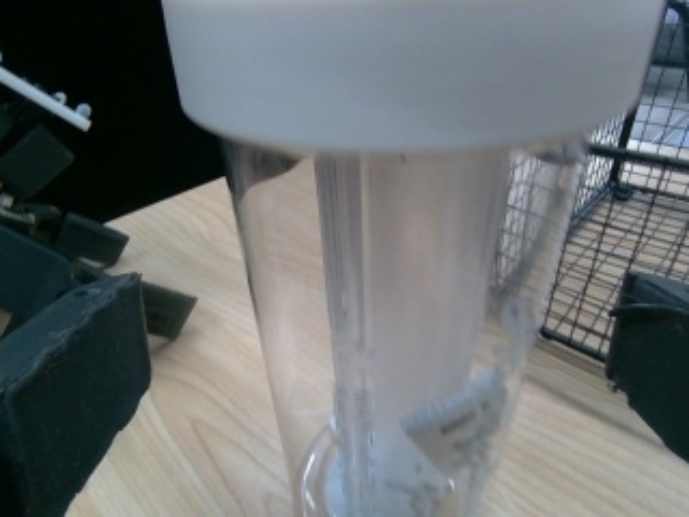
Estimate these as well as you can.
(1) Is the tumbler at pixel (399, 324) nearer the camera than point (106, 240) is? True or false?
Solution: True
